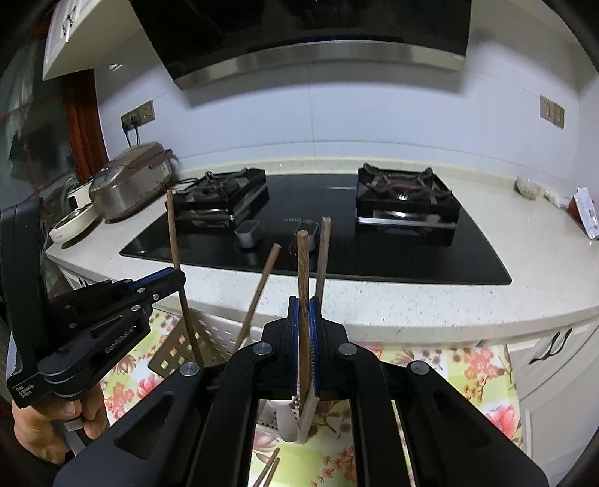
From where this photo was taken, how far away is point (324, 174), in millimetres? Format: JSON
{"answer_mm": 685}
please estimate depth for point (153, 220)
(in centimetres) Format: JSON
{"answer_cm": 57.5}
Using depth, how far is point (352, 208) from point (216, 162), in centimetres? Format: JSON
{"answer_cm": 61.8}
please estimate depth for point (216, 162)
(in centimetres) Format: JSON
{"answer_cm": 82.7}
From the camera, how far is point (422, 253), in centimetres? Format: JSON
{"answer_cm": 33.6}
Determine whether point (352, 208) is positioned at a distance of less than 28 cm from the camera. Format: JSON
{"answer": false}
